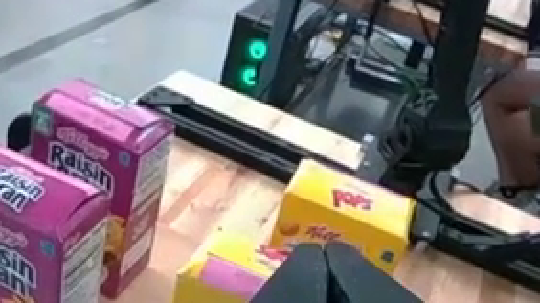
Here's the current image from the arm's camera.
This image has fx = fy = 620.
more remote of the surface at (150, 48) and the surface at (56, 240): The surface at (150, 48)
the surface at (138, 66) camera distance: 10.0 ft
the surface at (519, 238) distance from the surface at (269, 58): 5.1 ft
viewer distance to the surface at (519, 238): 2.6 ft
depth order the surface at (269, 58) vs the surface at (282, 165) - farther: The surface at (269, 58)
